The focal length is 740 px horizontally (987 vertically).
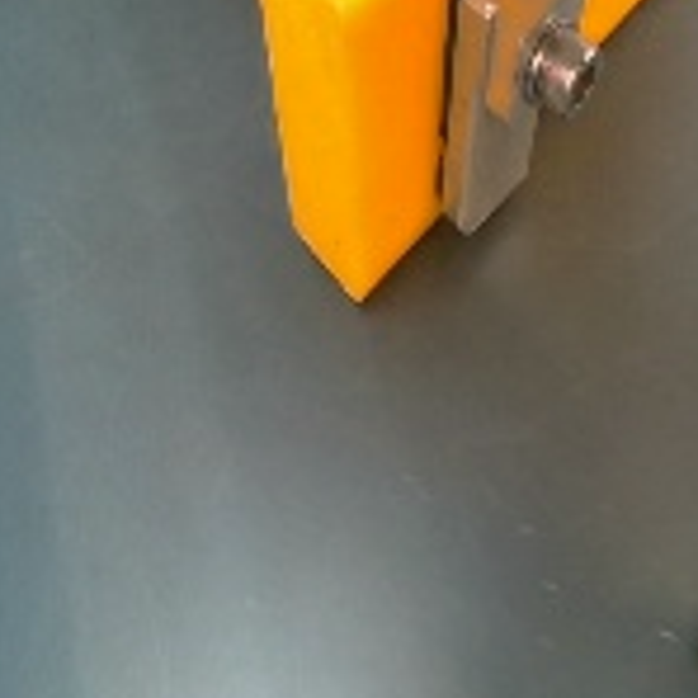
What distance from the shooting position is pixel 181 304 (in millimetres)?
148

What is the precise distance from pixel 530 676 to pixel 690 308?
2.42 inches

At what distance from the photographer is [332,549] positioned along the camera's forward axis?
0.407 ft

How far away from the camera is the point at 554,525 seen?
0.122 meters

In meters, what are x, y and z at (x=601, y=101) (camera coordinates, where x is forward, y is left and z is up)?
(0.161, -0.057, 0.042)

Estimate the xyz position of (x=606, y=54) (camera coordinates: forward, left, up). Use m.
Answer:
(0.167, -0.060, 0.052)

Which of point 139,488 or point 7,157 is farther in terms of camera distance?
point 7,157

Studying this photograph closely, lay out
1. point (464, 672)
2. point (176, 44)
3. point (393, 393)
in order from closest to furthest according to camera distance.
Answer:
point (464, 672) < point (393, 393) < point (176, 44)

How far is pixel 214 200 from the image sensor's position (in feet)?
0.520

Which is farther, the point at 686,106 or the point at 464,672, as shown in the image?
the point at 686,106

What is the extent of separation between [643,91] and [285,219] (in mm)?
83

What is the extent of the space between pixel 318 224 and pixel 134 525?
0.172ft

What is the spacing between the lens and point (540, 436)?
0.129 m

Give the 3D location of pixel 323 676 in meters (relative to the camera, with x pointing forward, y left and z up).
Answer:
(0.116, 0.004, -0.037)

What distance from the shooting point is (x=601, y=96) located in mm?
161

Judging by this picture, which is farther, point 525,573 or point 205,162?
point 205,162

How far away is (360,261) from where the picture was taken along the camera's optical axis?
138 mm

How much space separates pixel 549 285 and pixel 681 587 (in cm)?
4.8

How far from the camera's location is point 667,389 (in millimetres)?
130

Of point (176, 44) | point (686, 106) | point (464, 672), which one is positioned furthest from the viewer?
point (176, 44)

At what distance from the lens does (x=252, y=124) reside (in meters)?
0.167

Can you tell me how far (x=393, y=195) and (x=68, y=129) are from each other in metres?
0.084
